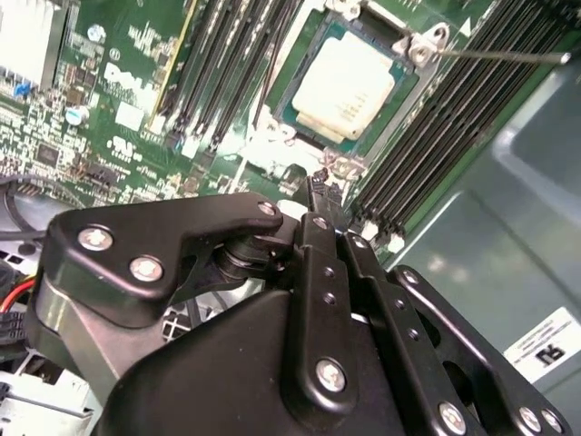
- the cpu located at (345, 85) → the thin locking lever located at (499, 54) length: 0.07 m.
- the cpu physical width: 0.04 m.
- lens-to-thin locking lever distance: 0.14 m.
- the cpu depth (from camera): 0.18 m.
